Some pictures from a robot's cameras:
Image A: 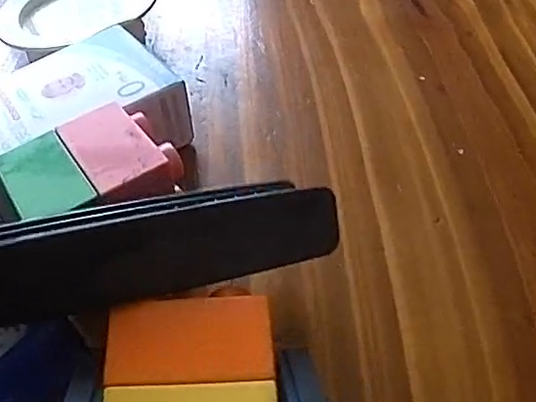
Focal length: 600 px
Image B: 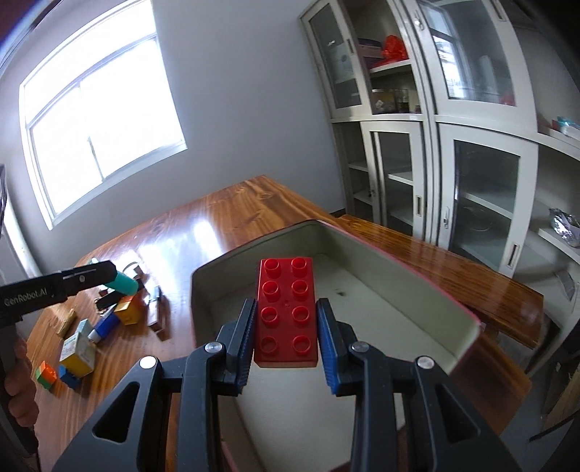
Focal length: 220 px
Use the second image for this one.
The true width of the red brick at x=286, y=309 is 29 mm.
